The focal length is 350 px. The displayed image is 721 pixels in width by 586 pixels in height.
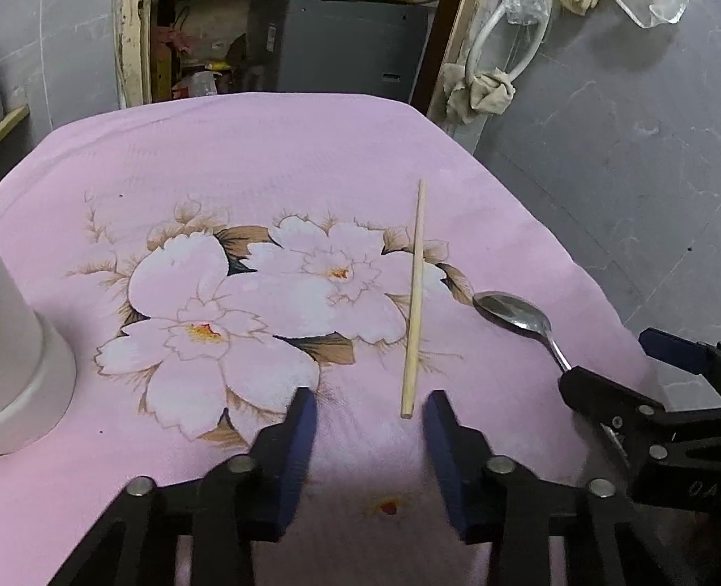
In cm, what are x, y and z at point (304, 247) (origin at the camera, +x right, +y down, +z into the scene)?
(-3.0, -2.4, 18.1)

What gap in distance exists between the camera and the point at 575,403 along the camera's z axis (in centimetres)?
13.2

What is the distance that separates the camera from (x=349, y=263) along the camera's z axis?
0.18 m

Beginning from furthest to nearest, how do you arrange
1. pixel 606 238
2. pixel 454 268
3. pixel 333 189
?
1. pixel 606 238
2. pixel 333 189
3. pixel 454 268

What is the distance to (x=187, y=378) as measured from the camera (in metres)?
0.12

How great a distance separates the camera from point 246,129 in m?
0.27

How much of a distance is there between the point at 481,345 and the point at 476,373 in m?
0.02

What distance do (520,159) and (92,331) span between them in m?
0.87

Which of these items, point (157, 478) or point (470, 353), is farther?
point (470, 353)

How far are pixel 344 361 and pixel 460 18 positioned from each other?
865mm

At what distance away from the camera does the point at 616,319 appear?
195mm

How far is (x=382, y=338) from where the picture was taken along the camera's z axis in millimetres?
149

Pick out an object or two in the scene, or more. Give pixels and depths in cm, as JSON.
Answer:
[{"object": "chopstick", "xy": [415, 301], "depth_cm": 16.9}, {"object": "pink flowered cloth", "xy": [275, 153], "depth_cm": 24.5}]

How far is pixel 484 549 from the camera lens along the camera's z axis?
0.291 feet

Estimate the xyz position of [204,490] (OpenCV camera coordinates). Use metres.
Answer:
(-0.036, 0.044, 0.065)

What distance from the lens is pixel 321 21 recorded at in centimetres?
77.9

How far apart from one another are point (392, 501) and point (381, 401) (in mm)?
38

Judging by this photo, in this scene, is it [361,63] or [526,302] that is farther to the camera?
[361,63]
